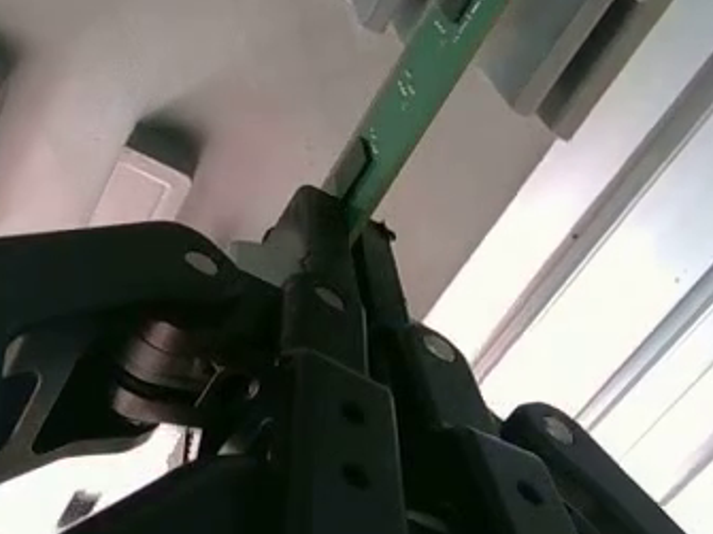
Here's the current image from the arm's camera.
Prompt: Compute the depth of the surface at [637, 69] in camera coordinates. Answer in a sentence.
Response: The distance between the lens and the surface at [637, 69] is 20.4 cm.

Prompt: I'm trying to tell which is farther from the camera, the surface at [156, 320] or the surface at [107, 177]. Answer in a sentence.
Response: Depth comparison of the surface at [156, 320] and the surface at [107, 177]: the farther is the surface at [107, 177].

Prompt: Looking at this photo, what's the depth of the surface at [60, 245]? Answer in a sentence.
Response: In this image, the depth of the surface at [60, 245] is roughly 10.4 cm.

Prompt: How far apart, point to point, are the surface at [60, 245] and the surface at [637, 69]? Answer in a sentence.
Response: The Euclidean distance from the surface at [60, 245] to the surface at [637, 69] measures 15.0 cm.

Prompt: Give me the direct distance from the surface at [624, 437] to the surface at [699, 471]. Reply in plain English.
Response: Straight-line distance, the surface at [624, 437] to the surface at [699, 471]: 2.9 cm.

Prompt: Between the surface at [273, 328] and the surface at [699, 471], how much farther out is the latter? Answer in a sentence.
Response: The camera's distance to the surface at [699, 471] is greater than its distance to the surface at [273, 328] by 14.8 cm.

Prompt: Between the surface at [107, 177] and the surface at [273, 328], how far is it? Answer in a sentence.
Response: The vector from the surface at [273, 328] to the surface at [107, 177] has a length of 9.8 cm.

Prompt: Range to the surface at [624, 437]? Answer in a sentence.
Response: As far as I can tell, the surface at [624, 437] is 26.0 cm from the camera.

